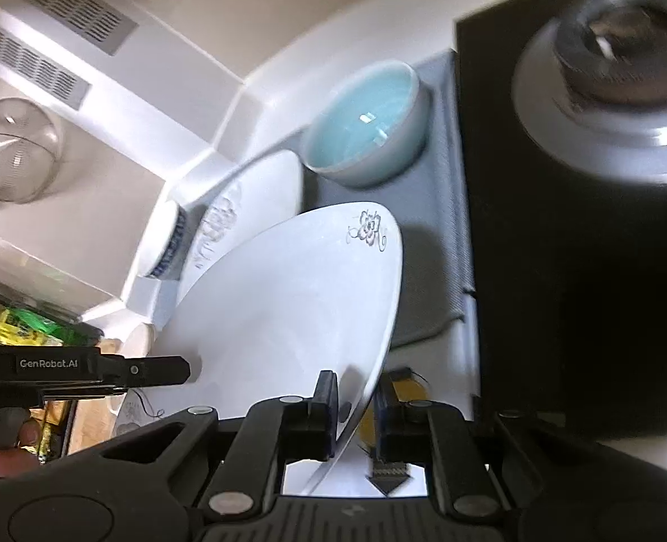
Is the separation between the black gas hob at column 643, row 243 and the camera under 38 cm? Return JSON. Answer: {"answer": true}
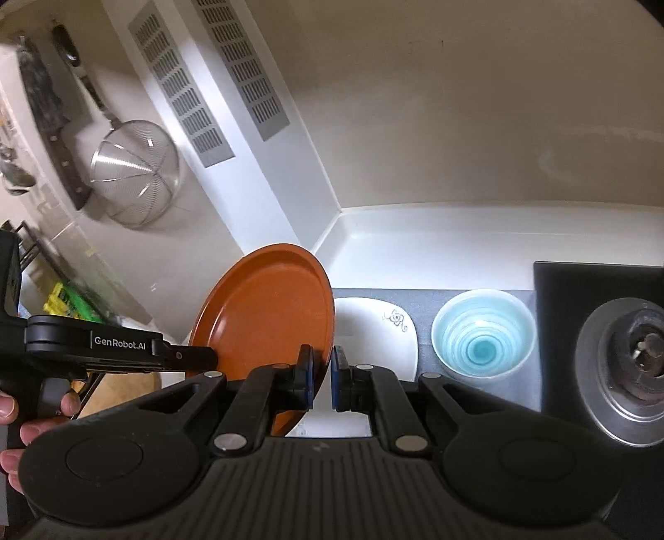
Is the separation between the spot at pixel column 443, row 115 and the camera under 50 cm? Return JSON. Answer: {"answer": true}
